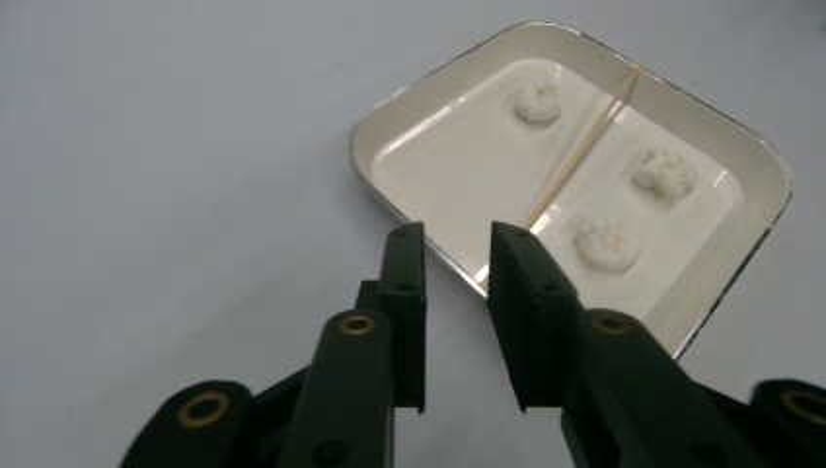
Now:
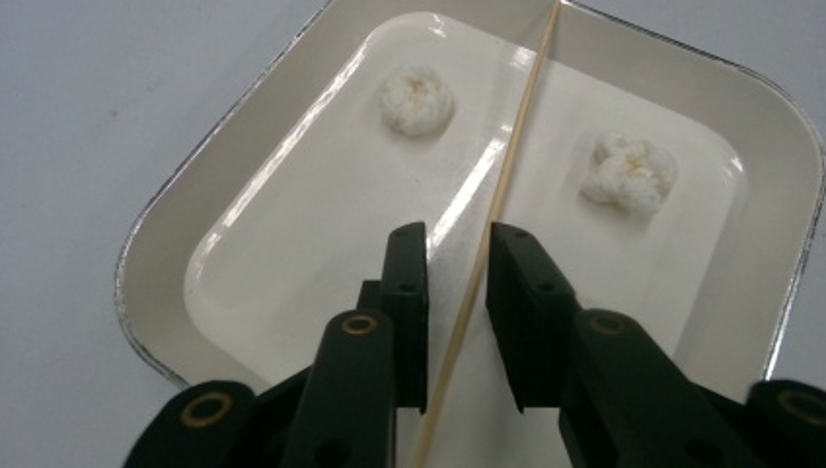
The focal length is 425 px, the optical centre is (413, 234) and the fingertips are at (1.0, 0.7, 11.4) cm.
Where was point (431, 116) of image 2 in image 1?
[547, 110]
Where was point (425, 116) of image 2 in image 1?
[544, 109]
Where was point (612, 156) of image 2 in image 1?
[657, 158]
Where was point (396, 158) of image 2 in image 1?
[516, 133]
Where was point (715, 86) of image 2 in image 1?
[731, 138]
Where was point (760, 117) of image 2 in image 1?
[756, 160]
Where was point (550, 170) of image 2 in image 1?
[613, 162]
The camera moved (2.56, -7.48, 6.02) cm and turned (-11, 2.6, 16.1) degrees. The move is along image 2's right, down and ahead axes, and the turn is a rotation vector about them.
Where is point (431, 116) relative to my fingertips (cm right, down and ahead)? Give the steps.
Match in image 1: (547, 110)
Lens distortion: small
With the camera's turn undone = (547, 110) rotated by (11, -2.6, -16.1) degrees = (483, -15)
Shift in y = -15 - 116 = -131 px
Pixels from centre = -15 - 234 = -249 px
Depth = (focal length * move down - pixels from centre * move ahead) / shift = (425 * (-7.48) - (-249) * 6.02) / (-131) = (-3179 - (-1498.98)) / (-131) = -1680.02 / (-131) = 12.8 cm
Right of the camera = (x - centre x) * depth / focal length = (431 - 413) * 12.8 / 425 = 0.5 cm
Down from the camera = (y - centre y) * depth / focal length = (116 - 234) * 12.8 / 425 = -3.6 cm
From the fingertips = (right, down, depth) - fingertips = (0.5, -3.6, 12.8) - (1.0, 0.7, 11.4) = (-0.5, -4.3, 1.4) cm
If I closed now, would that point be between the fingertips? no
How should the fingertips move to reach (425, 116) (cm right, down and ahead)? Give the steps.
Match in image 1: (544, 109)
Lens distortion: small
With the camera's turn undone = (544, 109) rotated by (11, -2.6, -16.1) degrees = (479, -16)
Shift in y = -16 - 116 = -132 px
Pixels from centre = -16 - 234 = -250 px
Depth = (focal length * move down - pixels from centre * move ahead) / shift = (425 * (-7.48) - (-250) * 6.02) / (-132) = (-3179 - (-1505)) / (-132) = -1674 / (-132) = 12.7 cm
Right of the camera = (x - centre x) * depth / focal length = (425 - 413) * 12.7 / 425 = 0.4 cm
Down from the camera = (y - centre y) * depth / focal length = (116 - 234) * 12.7 / 425 = -3.5 cm
From the fingertips = (right, down, depth) - fingertips = (0.4, -3.5, 12.7) - (1.0, 0.7, 11.4) = (-0.6, -4.2, 1.3) cm
If I closed now, would that point be between the fingertips? no
